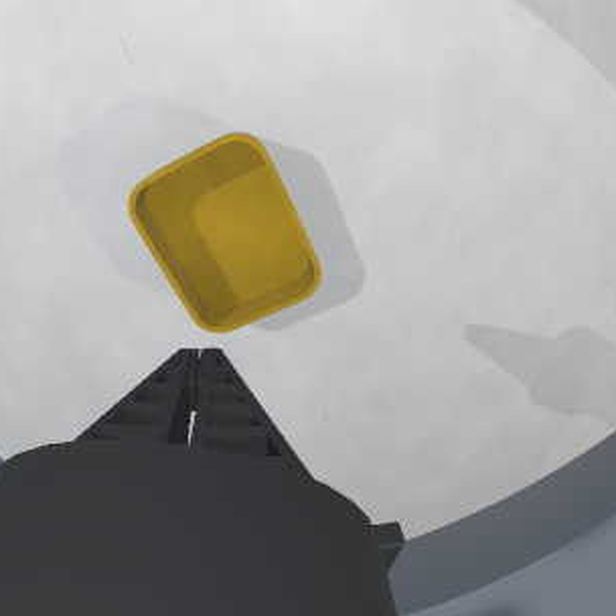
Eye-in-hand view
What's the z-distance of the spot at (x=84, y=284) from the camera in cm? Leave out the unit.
26.2

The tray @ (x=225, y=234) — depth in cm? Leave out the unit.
26.0

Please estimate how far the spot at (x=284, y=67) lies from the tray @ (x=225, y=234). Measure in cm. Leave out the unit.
12.0

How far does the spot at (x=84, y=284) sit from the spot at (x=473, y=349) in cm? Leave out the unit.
34.0

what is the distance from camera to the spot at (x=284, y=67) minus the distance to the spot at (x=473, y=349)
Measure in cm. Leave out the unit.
-12.9

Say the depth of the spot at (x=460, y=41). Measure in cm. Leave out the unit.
22.2

